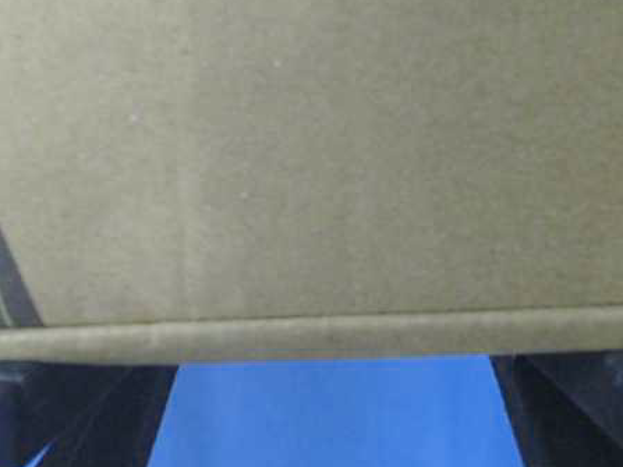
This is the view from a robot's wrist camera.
Tell me the distance from the camera to the box near (375, 89). I need it in metres.
The depth is 0.085 m.
Tell me the distance from the camera to pixel (77, 222). I need it in metres.
The depth is 0.093 m.
Tell me the distance from the camera to pixel (370, 159). I need it in metres.
The depth is 0.089 m.
Tell me the distance from the camera to pixel (570, 257). I need it in metres.
The depth is 0.093 m.
